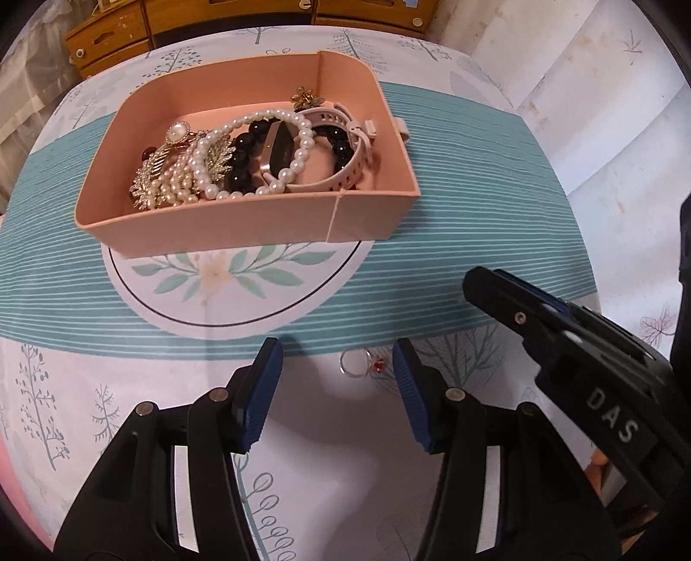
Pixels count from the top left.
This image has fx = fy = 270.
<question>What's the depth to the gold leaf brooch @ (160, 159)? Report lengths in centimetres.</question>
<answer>Approximately 13.1 centimetres.</answer>
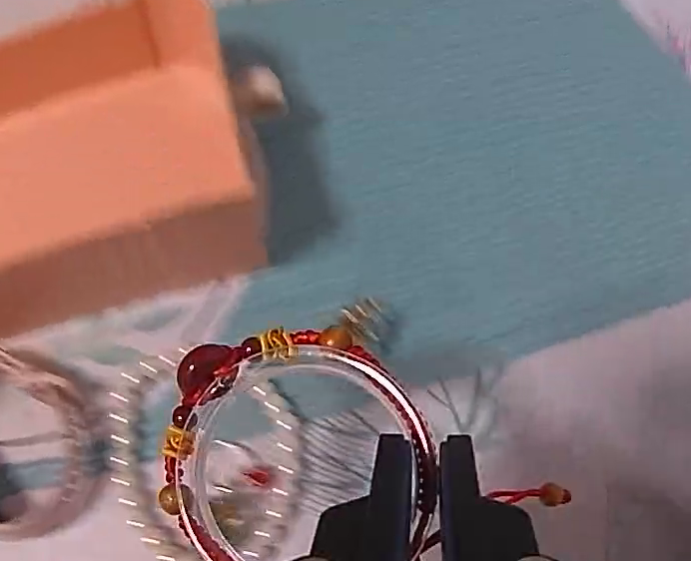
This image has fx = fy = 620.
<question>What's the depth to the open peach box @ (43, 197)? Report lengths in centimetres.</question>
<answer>Approximately 24.5 centimetres.</answer>
